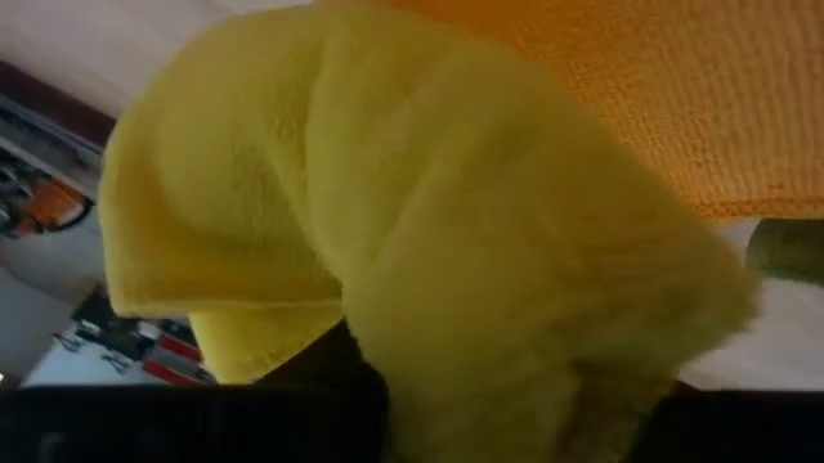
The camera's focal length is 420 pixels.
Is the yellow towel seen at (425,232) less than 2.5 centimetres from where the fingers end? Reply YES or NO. NO
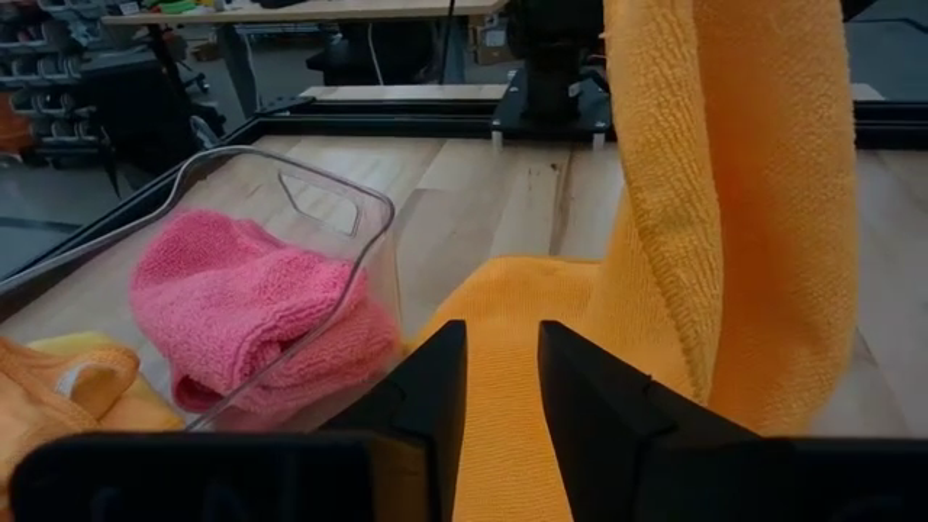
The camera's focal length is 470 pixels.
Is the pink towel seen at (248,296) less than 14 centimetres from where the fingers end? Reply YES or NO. NO
